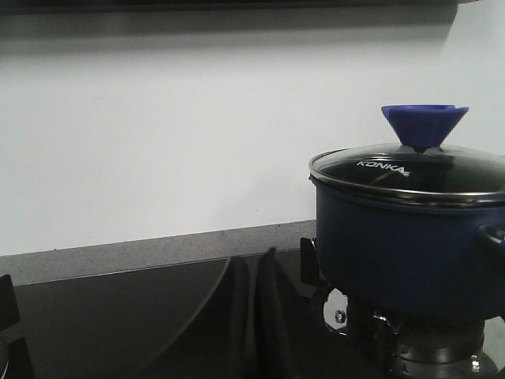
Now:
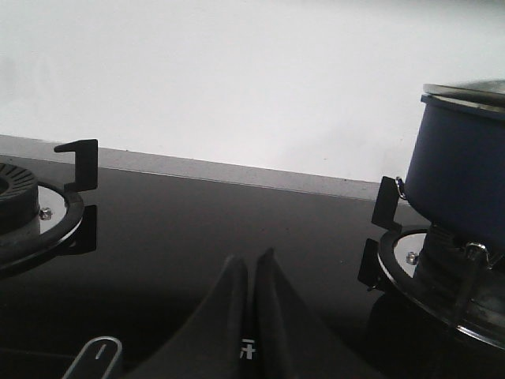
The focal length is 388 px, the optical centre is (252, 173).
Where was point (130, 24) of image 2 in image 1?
[29, 129]
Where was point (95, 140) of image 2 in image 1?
[8, 275]
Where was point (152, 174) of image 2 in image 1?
[83, 275]
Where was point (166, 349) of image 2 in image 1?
on the gripper
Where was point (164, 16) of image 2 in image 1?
[62, 114]
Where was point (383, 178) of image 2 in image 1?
[301, 240]
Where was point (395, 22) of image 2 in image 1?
[288, 75]
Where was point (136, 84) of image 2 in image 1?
[50, 184]
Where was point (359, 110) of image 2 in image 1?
[275, 159]
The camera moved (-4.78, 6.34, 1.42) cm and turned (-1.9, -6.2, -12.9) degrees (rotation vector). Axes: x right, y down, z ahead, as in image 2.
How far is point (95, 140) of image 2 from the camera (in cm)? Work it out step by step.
Match in image 1: (8, 275)
Lens distortion: small
Corrected for the turn = (8, 275) rotated by (1.9, 6.2, 12.9) degrees = (50, 207)
Shift in y = 207 − 140 = 67 px
Pixels from centre = 207 − 173 = 34 px
Depth = (focal length × move down − pixels from centre × move ahead) ÷ shift = (388 × 6.34 − 34 × 1.42) ÷ 67 = (2459.92 − 48.28) ÷ 67 = 2411.64 ÷ 67 = 36.0 cm
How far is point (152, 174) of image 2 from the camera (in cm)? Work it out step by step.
Match in image 1: (83, 275)
Lens distortion: small
Corrected for the turn = (83, 275) rotated by (1.9, 6.2, 12.9) degrees = (116, 224)
Shift in y = 224 − 174 = 50 px
Pixels from centre = 224 − 173 = 51 px
Depth = (focal length × move down − pixels from centre × move ahead) ÷ shift = (388 × 6.34 − 51 × 1.42) ÷ 50 = (2459.92 − 72.42) ÷ 50 = 2387.5 ÷ 50 = 47.8 cm
